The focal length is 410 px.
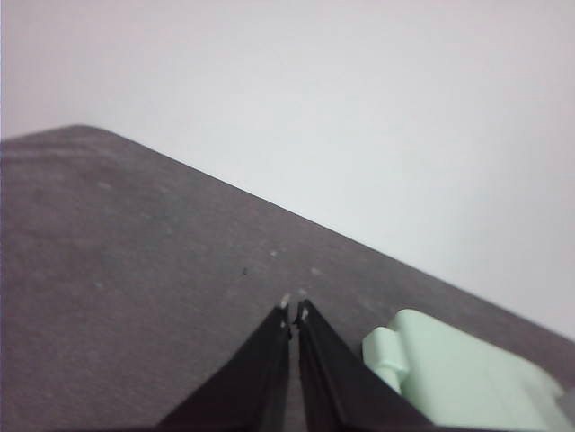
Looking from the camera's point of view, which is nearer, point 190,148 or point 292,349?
point 292,349

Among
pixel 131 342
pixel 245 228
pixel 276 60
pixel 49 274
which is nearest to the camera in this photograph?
pixel 131 342

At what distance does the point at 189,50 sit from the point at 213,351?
49.5 cm

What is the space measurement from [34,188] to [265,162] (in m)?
0.356

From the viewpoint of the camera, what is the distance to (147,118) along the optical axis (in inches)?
27.29

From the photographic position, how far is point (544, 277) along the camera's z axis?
77.7 centimetres

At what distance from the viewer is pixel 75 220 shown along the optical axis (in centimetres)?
42.8

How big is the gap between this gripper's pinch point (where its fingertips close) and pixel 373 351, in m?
0.217

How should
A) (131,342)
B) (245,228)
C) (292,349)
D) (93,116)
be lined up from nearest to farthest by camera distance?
(131,342), (292,349), (245,228), (93,116)

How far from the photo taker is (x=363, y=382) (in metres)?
0.078

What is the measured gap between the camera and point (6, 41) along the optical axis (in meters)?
0.652

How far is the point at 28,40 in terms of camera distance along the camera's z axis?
2.141 feet

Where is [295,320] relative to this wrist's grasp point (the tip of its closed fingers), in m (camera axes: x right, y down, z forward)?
(0.000, 0.082, 0.311)

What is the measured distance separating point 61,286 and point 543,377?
0.420 m

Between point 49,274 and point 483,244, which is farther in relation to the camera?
point 483,244

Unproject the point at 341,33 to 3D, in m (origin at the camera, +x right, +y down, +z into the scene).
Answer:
(0.074, -0.282, 0.633)

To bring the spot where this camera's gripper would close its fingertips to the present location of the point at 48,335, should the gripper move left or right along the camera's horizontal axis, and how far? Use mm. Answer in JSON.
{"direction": "left", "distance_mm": 175}

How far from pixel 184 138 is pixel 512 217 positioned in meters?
0.594

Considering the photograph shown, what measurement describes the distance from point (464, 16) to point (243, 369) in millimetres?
679

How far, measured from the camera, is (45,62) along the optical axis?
0.664 m

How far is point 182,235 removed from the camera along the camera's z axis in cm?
49.7

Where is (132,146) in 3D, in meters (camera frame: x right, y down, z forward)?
(-0.276, -0.120, 0.700)

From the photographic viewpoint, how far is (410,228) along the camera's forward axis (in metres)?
0.753

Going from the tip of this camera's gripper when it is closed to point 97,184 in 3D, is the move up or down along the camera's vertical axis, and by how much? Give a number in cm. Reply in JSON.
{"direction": "up", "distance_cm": 6.9}

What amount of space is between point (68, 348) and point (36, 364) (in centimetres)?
2.4

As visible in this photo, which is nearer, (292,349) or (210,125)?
(292,349)

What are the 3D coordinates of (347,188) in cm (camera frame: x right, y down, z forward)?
(9.5, -5.0, 72.6)
